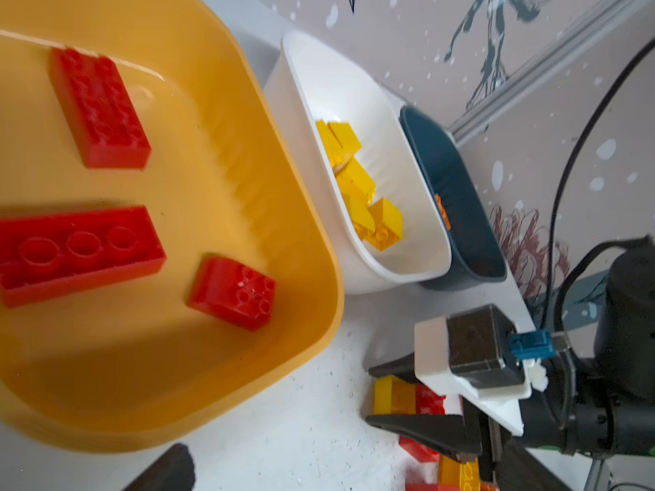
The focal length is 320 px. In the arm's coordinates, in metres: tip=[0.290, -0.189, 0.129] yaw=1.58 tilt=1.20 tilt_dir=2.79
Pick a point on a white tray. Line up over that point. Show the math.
White tray: at (318, 87)
Spot straight below the gripper: (198, 476)
Gap right in the picture ~ 0.032 m
Gap up in the picture ~ 0.352 m
Picture right, in the arm's axes = (cos(yaw), sin(yaw)) = (cos(1.58), sin(1.58)) = (-0.009, 1.000)
Picture up, in the arm's axes = (-sin(yaw), cos(yaw)) = (-1.000, -0.009)
Move = gap right * picture right + gap up * picture up = 0.032 * (-0.009, 1.000) + 0.352 * (-1.000, -0.009) = (-0.352, 0.029) m
Target = tip + move = (0.290, -0.189) + (-0.352, 0.029) = (-0.062, -0.160) m
Length of the move = sqrt((-0.352)**2 + 0.029**2) = 0.353 m
Lined up before moving (within 0.02 m)? 0.353 >= 0.02, so no
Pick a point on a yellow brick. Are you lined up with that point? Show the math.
Yellow brick: at (384, 212)
Spot straight below the gripper: (198, 476)
Gap right in the picture ~ 0.124 m
Gap up in the picture ~ 0.228 m
Picture right, in the arm's axes = (cos(yaw), sin(yaw)) = (cos(1.58), sin(1.58)) = (-0.009, 1.000)
Picture up, in the arm's axes = (-sin(yaw), cos(yaw)) = (-1.000, -0.009)
Move = gap right * picture right + gap up * picture up = 0.124 * (-0.009, 1.000) + 0.228 * (-1.000, -0.009) = (-0.229, 0.122) m
Target = tip + move = (0.290, -0.189) + (-0.229, 0.122) = (0.061, -0.067) m
Length of the move = sqrt((-0.229)**2 + 0.122**2) = 0.259 m
Lined up (within 0.02 m)? 0.259 >= 0.02, so no
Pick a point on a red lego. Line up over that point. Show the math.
Red lego: at (105, 126)
Spot straight below the gripper: (198, 476)
Gap right in the picture ~ -0.102 m
Gap up in the picture ~ 0.155 m
Picture right, in the arm's axes = (cos(yaw), sin(yaw)) = (cos(1.58), sin(1.58)) = (-0.009, 1.000)
Picture up, in the arm's axes = (-sin(yaw), cos(yaw)) = (-1.000, -0.009)
Move = gap right * picture right + gap up * picture up = -0.102 * (-0.009, 1.000) + 0.155 * (-1.000, -0.009) = (-0.154, -0.103) m
Target = tip + move = (0.290, -0.189) + (-0.154, -0.103) = (0.136, -0.292) m
Length of the move = sqrt((-0.154)**2 + (-0.103)**2) = 0.185 m
Lined up before moving (within 0.02 m)? 0.185 >= 0.02, so no
